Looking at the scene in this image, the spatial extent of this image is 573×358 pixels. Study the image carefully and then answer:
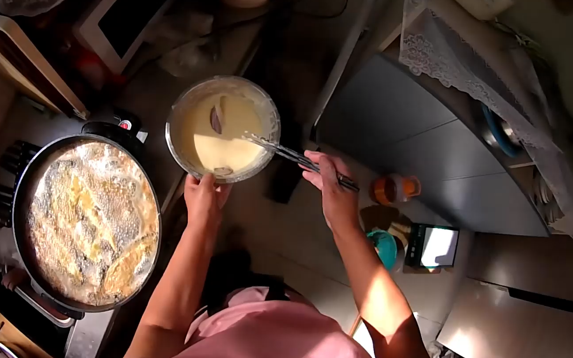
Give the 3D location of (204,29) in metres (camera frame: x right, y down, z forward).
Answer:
(-0.192, -0.394, 0.608)

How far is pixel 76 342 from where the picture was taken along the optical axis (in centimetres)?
47.1

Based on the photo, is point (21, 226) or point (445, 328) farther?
point (445, 328)

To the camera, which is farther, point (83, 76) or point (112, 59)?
point (112, 59)

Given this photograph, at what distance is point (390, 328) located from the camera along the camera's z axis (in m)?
0.36

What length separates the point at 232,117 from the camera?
1.917 feet

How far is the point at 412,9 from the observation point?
19.33 inches

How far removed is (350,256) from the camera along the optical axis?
0.41 m

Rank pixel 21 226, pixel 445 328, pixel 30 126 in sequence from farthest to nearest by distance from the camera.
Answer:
pixel 445 328, pixel 30 126, pixel 21 226

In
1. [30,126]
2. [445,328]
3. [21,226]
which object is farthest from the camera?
[445,328]

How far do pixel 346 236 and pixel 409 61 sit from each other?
1.869 ft

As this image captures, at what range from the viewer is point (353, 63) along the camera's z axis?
0.82 metres

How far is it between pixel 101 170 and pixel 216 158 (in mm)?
254

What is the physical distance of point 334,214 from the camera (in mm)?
410

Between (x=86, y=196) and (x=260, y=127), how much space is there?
1.361ft

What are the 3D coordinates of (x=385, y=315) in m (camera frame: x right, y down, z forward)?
(0.168, 0.208, 0.371)

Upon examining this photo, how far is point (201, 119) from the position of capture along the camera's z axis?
1.850 ft

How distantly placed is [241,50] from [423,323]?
2.08 m

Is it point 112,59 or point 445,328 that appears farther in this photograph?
point 445,328

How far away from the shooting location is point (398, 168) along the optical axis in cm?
150.3

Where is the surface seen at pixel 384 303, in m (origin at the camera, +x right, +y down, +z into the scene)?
(0.163, 0.188, 0.378)

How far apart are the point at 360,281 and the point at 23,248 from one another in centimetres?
71.4

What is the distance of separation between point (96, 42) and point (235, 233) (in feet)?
3.98
